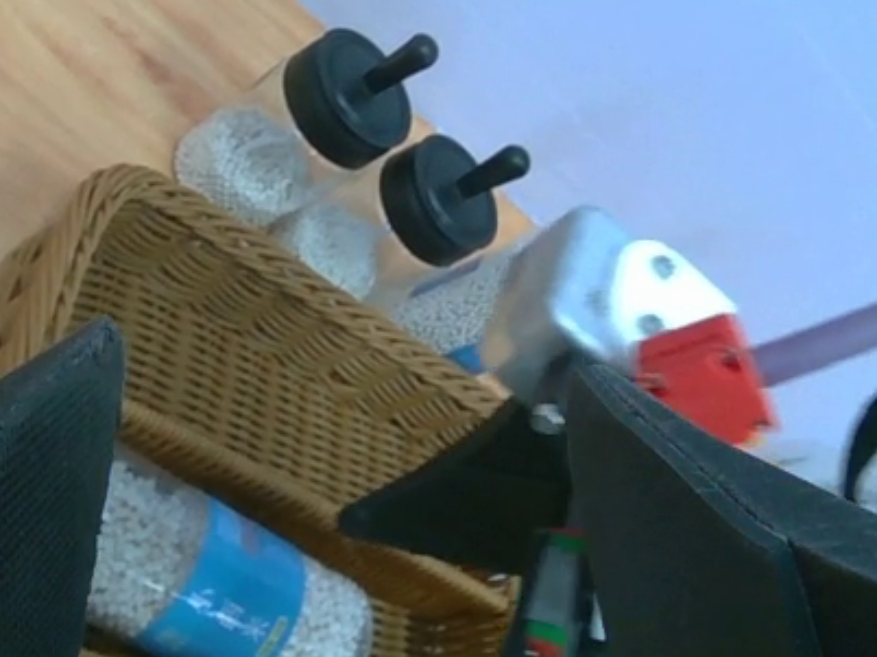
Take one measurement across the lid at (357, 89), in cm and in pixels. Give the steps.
Real size ≈ 6.2 cm
Edges: (351, 169), (362, 36)
Apparent size = √((362 - 351)² + (169 - 36)²) = 133 px
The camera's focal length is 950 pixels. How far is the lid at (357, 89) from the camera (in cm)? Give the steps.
Distance from the camera = focal length · real size / apparent size = 950 · 6.2 / 133 = 44.3 cm
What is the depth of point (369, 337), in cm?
45.3
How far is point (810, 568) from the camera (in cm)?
7.5
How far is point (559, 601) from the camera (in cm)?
19.5
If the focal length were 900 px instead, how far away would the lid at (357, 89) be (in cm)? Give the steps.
Distance from the camera = focal length · real size / apparent size = 900 · 6.2 / 133 = 42.0 cm
